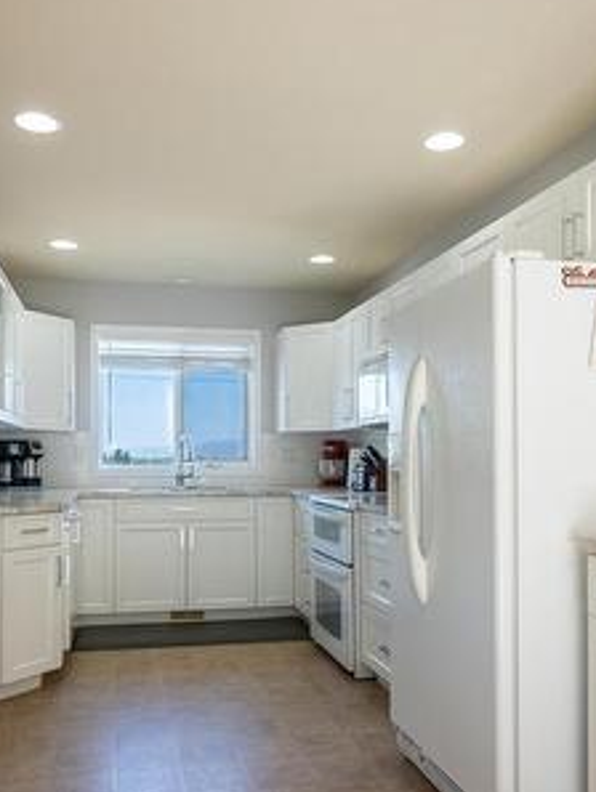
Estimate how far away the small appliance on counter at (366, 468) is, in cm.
463.3
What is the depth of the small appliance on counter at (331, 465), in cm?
560.5
